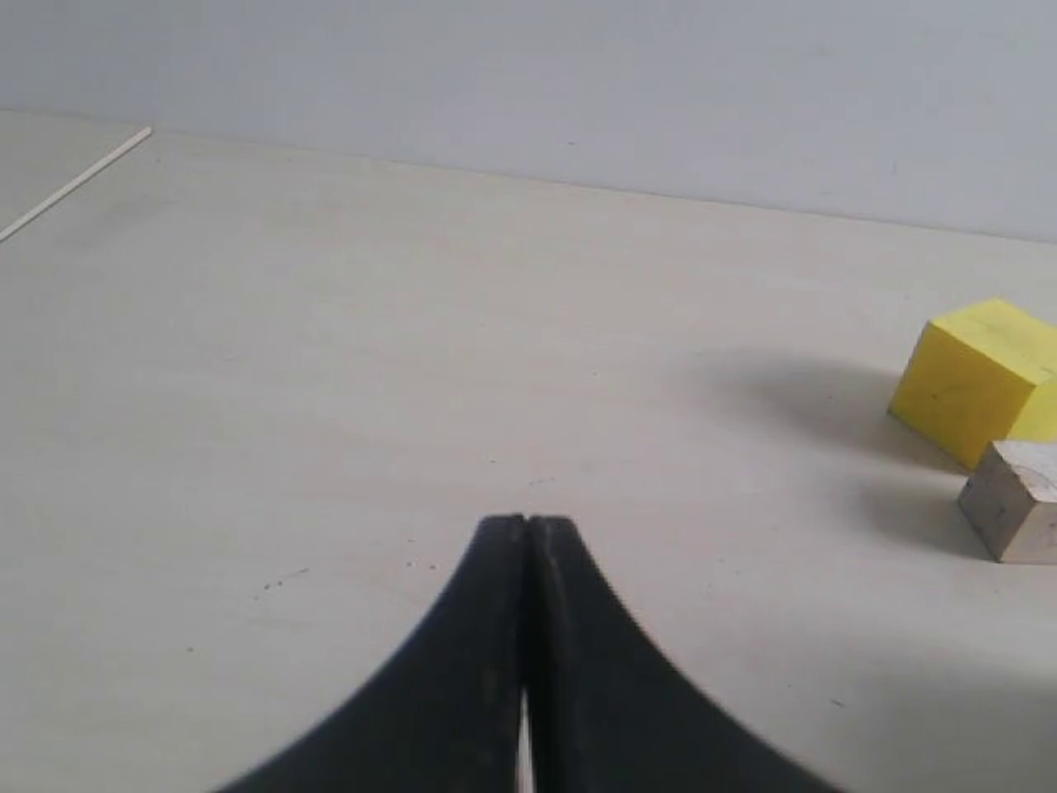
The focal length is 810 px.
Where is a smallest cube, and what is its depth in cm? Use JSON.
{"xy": [1016, 501], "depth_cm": 35.3}
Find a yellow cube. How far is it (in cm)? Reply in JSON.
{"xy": [978, 385], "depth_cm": 39.8}
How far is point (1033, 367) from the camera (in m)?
0.39
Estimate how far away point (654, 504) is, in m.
0.38
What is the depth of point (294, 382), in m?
0.42
